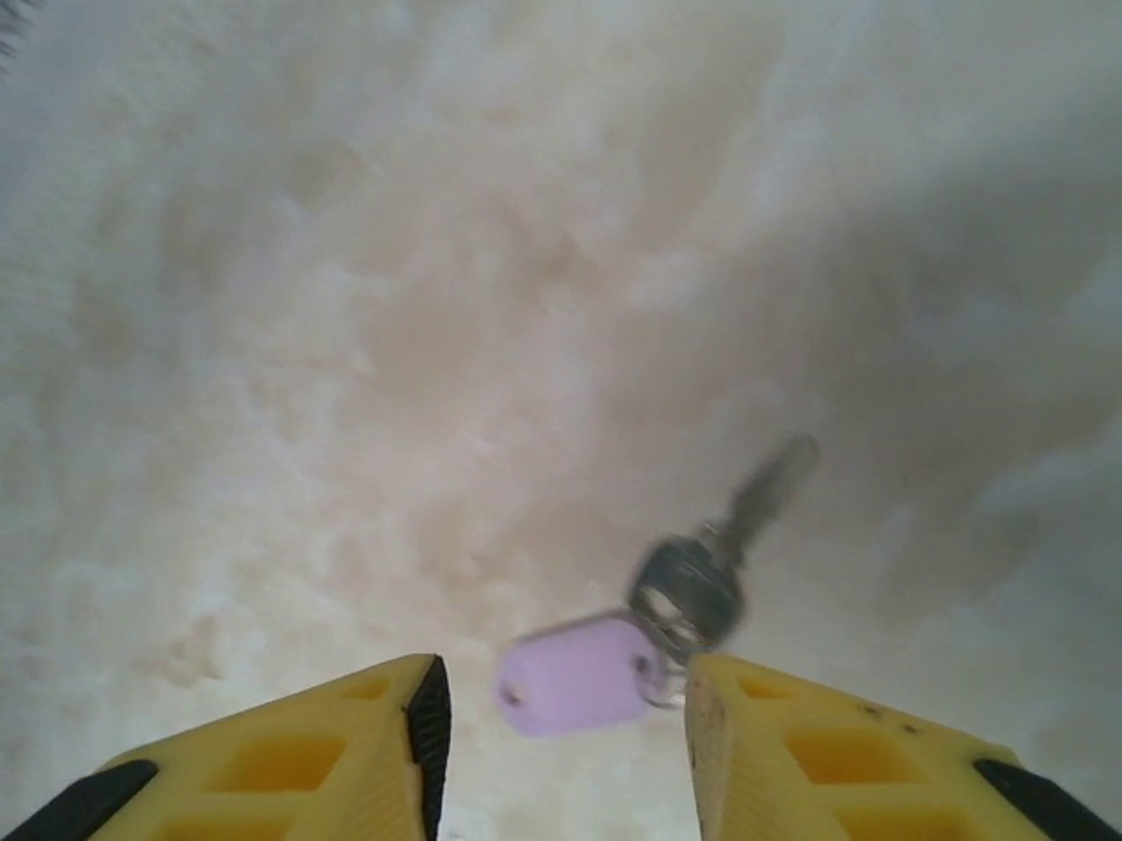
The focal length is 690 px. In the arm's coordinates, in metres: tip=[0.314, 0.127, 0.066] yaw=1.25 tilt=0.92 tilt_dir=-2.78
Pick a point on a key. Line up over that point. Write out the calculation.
Key: pixel (693, 587)
Spot straight below the gripper: (746, 653)
Gap right in the image ≈ -0.011 m
Gap up in the image ≈ 0.013 m
Image right, in the arm's axes = (cos(yaw), sin(yaw)) = (cos(1.25), sin(1.25)) = (0.315, 0.949)
Image up, in the arm's axes = (-sin(yaw), cos(yaw)) = (-0.949, 0.315)
Move = gap right × image right + gap up × image up = -0.011 × (0.315, 0.949) + 0.013 × (-0.949, 0.315) = (-0.016, -0.006) m
Goal = tip + move = (0.314, 0.127) + (-0.016, -0.006) = (0.298, 0.121) m
Distance to move = √((-0.016)² + (-0.006)²) = 0.017 m
Lined up already (within 0.02 m)? 0.017 < 0.02, so yes
